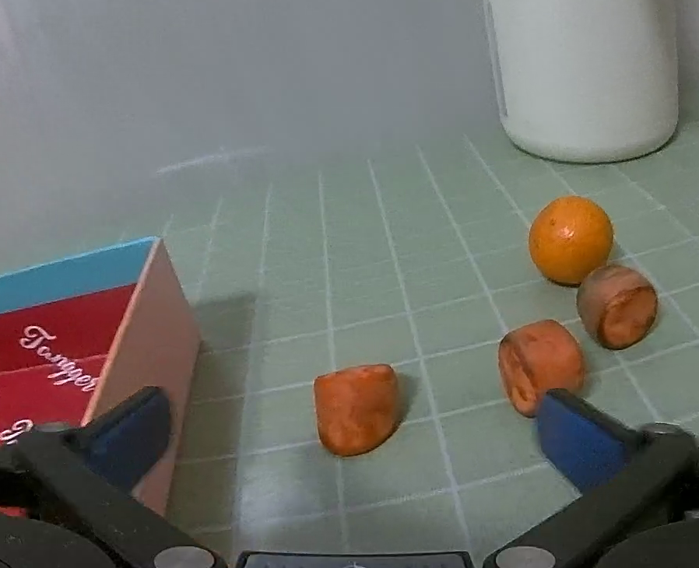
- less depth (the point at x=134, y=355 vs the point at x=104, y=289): the point at x=134, y=355
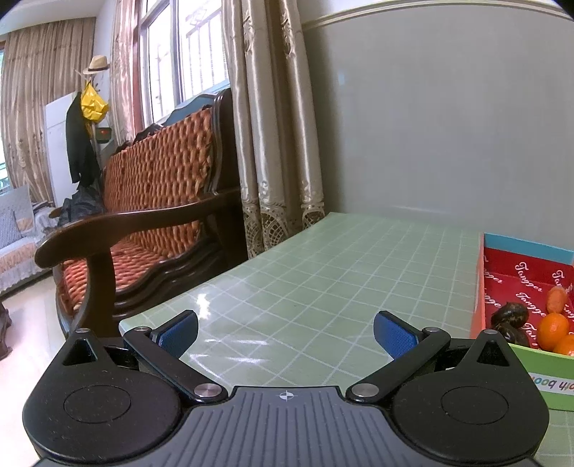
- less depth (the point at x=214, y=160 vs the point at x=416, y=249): the point at x=416, y=249
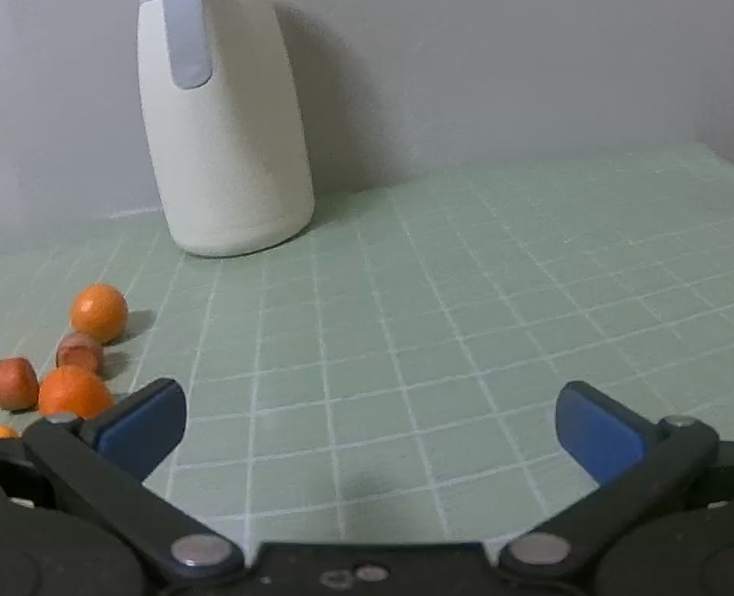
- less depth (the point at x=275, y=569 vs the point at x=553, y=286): the point at x=275, y=569
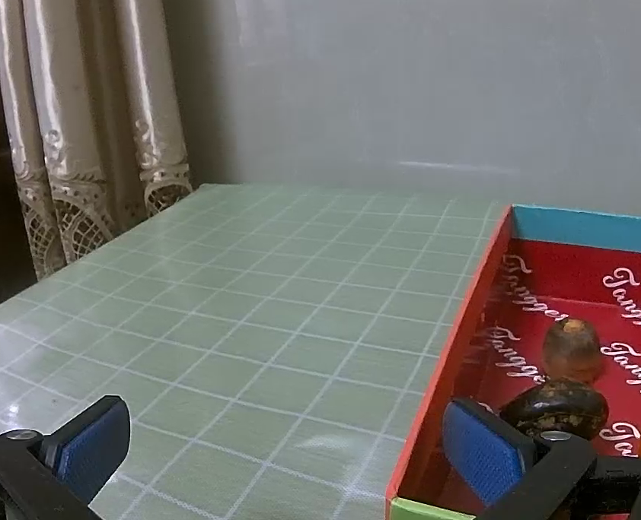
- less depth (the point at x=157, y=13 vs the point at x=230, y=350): the point at x=230, y=350
